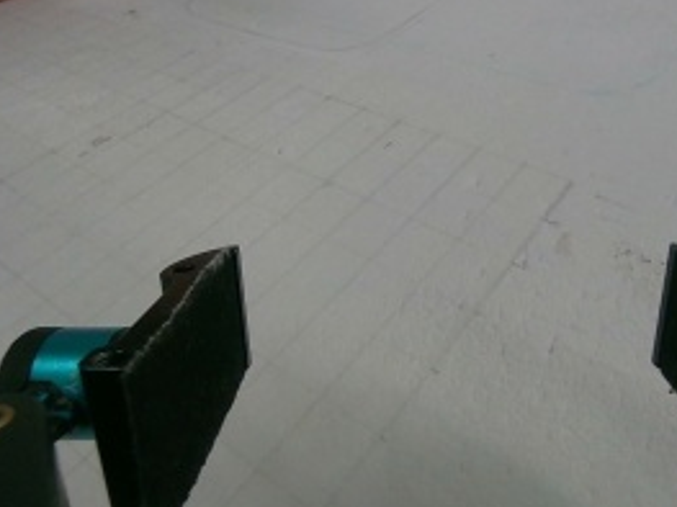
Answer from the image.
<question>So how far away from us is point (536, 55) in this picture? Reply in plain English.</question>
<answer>Measured from the camera, point (536, 55) is 10.5 in away.</answer>
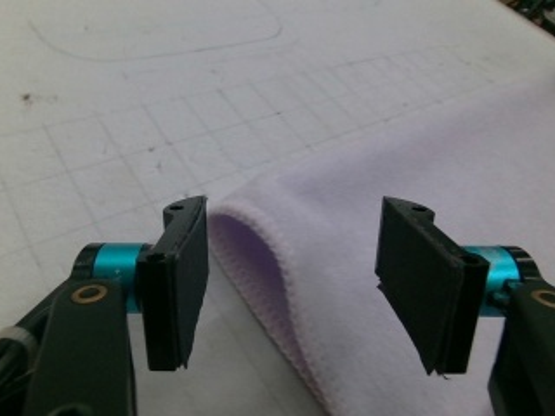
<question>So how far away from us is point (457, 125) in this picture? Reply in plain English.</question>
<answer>Measured from the camera, point (457, 125) is 9.0 in away.</answer>
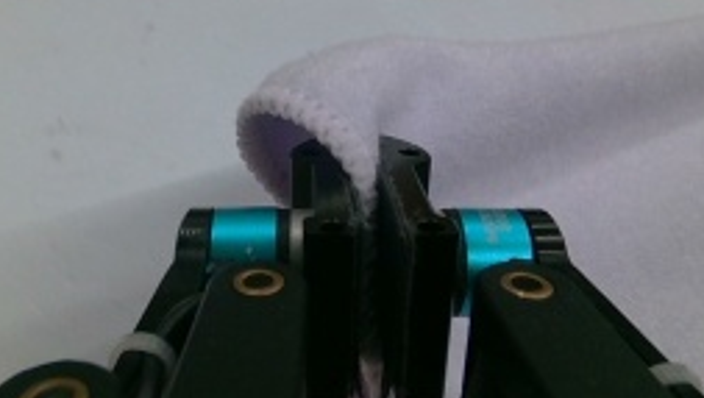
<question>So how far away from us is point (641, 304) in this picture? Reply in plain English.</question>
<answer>Measured from the camera, point (641, 304) is 8.0 in away.</answer>
